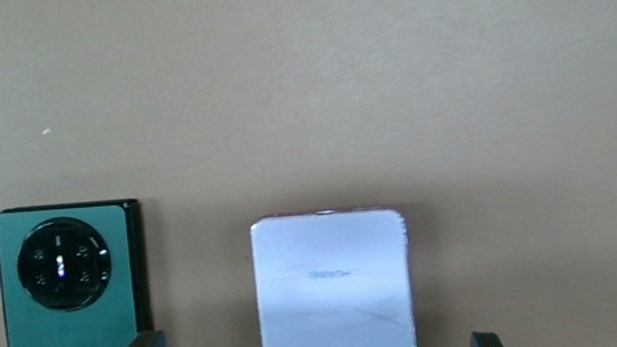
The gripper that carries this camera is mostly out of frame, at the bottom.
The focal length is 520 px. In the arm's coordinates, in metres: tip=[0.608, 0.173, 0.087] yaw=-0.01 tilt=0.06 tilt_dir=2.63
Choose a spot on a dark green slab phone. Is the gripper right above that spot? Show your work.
Dark green slab phone: pixel (69, 310)
Spot straight below the gripper: (339, 268)
Error right in the image ≈ -0.136 m
Error up in the image ≈ -0.021 m
Image right, in the arm's axes = (cos(yaw), sin(yaw)) = (cos(-0.01), sin(-0.01)) = (1.000, -0.010)
Image up, in the arm's axes = (-sin(yaw), cos(yaw)) = (0.010, 1.000)
Move = error right × image right + error up × image up = -0.136 × (1.000, -0.010) + (-0.021) × (0.010, 1.000) = (-0.136, -0.020) m
Target = tip + move = (0.608, 0.173) + (-0.136, -0.020) = (0.472, 0.153) m
Length of the move = √((-0.136)² + (-0.020)²) = 0.137 m
Lined up (within 0.02 m)? 0.137 ≥ 0.02, so no
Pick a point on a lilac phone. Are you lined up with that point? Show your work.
Lilac phone: pixel (335, 298)
Spot straight below the gripper: (339, 268)
Error right in the image ≈ -0.002 m
Error up in the image ≈ -0.015 m
Image right, in the arm's axes = (cos(yaw), sin(yaw)) = (cos(-0.01), sin(-0.01)) = (1.000, -0.010)
Image up, in the arm's axes = (-sin(yaw), cos(yaw)) = (0.010, 1.000)
Move = error right × image right + error up × image up = -0.002 × (1.000, -0.010) + (-0.015) × (0.010, 1.000) = (-0.002, -0.015) m
Target = tip + move = (0.608, 0.173) + (-0.002, -0.015) = (0.606, 0.158) m
Length of the move = √((-0.002)² + (-0.015)²) = 0.015 m
Lined up (within 0.02 m)? 0.015 < 0.02, so yes
